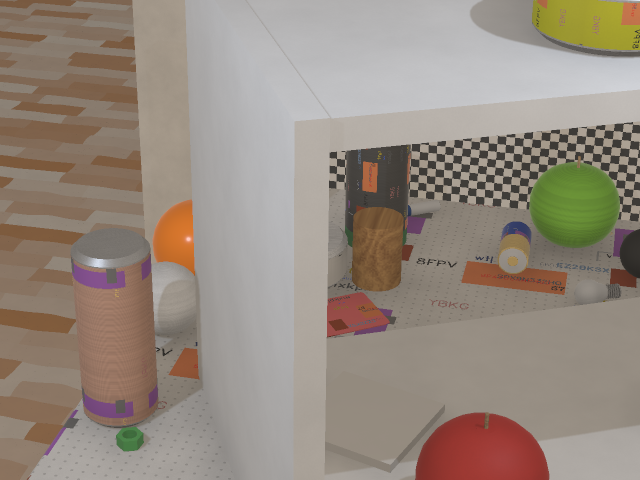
How far is the bulb at column 595, row 292 located from the cylinder at column 377, row 248?
a: 7 inches
b: 11 inches
Answer: a
Which one's nearer, the cylinder at column 377, row 248 or pixel column 419, row 397?
a: the cylinder at column 377, row 248
b: pixel column 419, row 397
Answer: b
Estimate how far from the lens pixel column 601, row 290 is.
a: 93 inches
b: 43 inches
c: 200 inches
Answer: b
Is the battery at column 514, row 247 less than 30 inches away from where the picture was taken?
a: Yes
b: No
Answer: b
